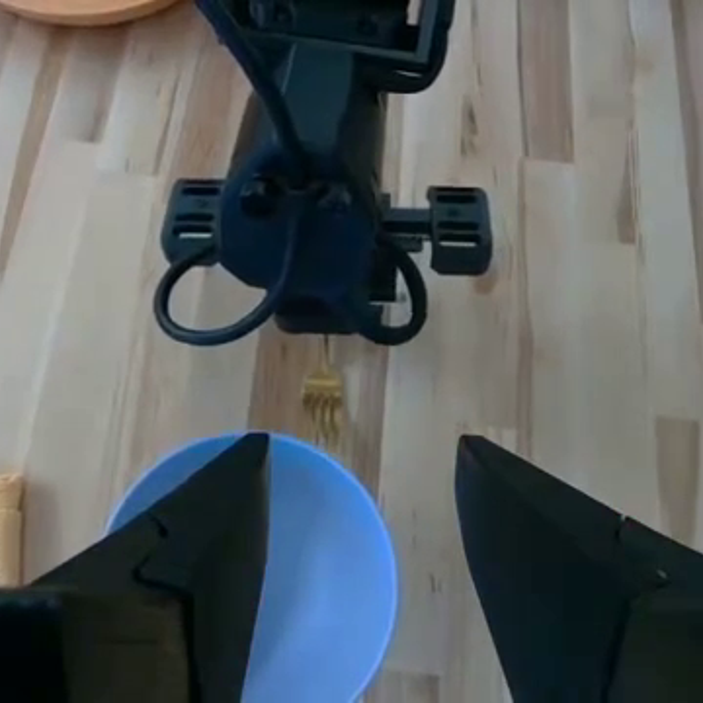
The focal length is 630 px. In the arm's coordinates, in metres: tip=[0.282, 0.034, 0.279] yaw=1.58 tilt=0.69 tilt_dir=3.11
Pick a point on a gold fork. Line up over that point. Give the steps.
Gold fork: at (323, 383)
Spot straight below the gripper: (322, 550)
Gap right in the image ≈ 0.002 m
Gap up in the image ≈ 0.107 m
Image right, in the arm's axes = (cos(yaw), sin(yaw)) = (cos(1.58), sin(1.58)) = (-0.009, 1.000)
Image up, in the arm's axes = (-sin(yaw), cos(yaw)) = (-1.000, -0.009)
Move = gap right × image right + gap up × image up = 0.002 × (-0.009, 1.000) + 0.107 × (-1.000, -0.009) = (-0.107, 0.001) m
New position = tip + move = (0.282, 0.034) + (-0.107, 0.001) = (0.175, 0.035) m
Distance to move = √((-0.107)² + 0.001²) = 0.107 m
Lined up before moving (within 0.02 m)? 0.107 ≥ 0.02, so no
